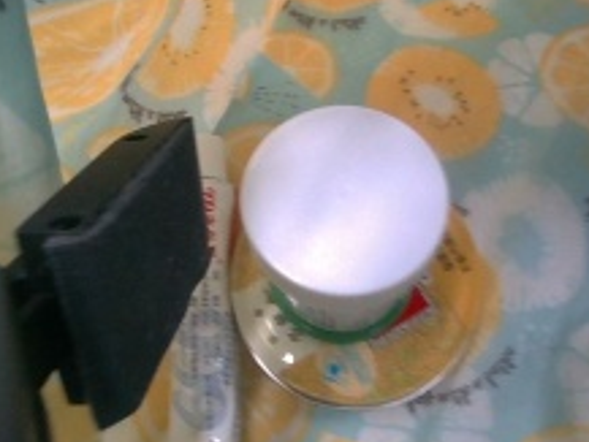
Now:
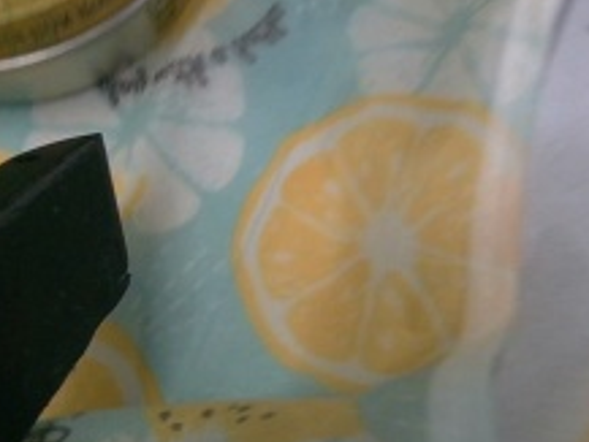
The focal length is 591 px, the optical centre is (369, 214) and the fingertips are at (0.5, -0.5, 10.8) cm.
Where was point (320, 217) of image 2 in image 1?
out of view
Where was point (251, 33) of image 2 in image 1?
[494, 367]
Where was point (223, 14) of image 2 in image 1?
[480, 356]
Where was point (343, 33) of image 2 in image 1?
[553, 371]
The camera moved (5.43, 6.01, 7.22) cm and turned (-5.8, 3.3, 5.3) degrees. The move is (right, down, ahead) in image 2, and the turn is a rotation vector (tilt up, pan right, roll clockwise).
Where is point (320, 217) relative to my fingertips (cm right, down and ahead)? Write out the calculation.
In image 1: out of view, so can't triangulate
Depth by eye: about 10.4 cm
Right of the camera = (x - centre x) * depth / focal length = (320 - 369) * 10.4 / 591 = -0.9 cm
Down from the camera = (y - centre y) * depth / focal length = (217 - 214) * 10.4 / 591 = 0.1 cm
From the fingertips = (right, down, depth) - fingertips = (-0.9, 0.1, 10.4) - (0.5, -0.5, 10.8) = (-1.4, 0.6, -0.4) cm
If I closed now, would that point be between the fingertips? yes
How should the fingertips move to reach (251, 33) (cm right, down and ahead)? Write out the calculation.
In image 1: (494, 367)
Lens distortion: small
Corrected for the turn = (494, 367) rotated by (5.8, -3.3, -5.3) degrees = (467, 293)
Parallax in y = 293 - 33 = 260 px
Pixels from centre = 293 - 214 = 79 px
Depth = (focal length * move down - pixels from centre * move ahead) / parallax = (591 * 6.01 - 79 * 7.22) / 260 = (3551.91 - 570.38) / 260 = 2981.53 / 260 = 11.5 cm
Right of the camera = (x - centre x) * depth / focal length = (251 - 369) * 11.5 / 591 = -2.3 cm
Down from the camera = (y - centre y) * depth / focal length = (33 - 214) * 11.5 / 591 = -3.5 cm
From the fingertips = (right, down, depth) - fingertips = (-2.3, -3.5, 11.5) - (0.5, -0.5, 10.8) = (-2.8, -3.0, 0.7) cm
If I closed now, would that point be between the fingertips? no
